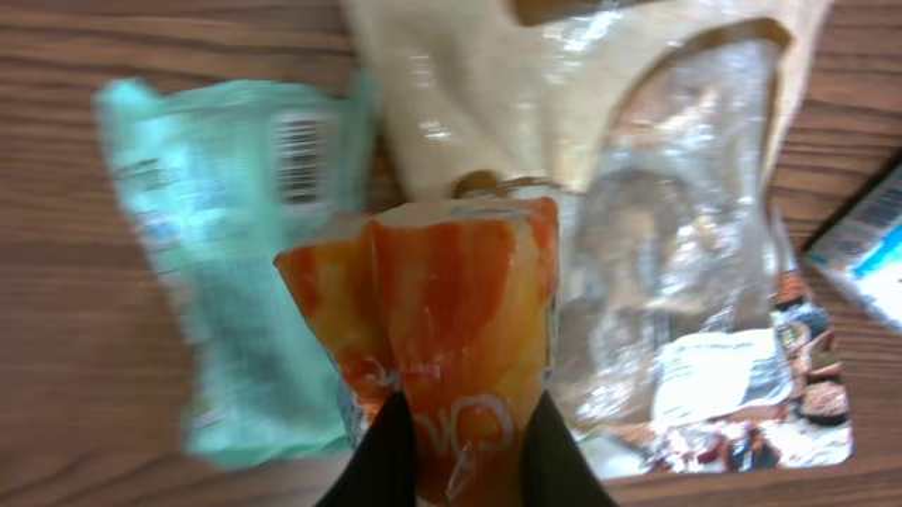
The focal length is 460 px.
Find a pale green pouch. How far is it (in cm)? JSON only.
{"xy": [240, 154], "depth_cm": 13.1}
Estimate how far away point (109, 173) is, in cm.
15.2
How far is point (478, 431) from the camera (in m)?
0.07
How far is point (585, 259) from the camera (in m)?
0.15
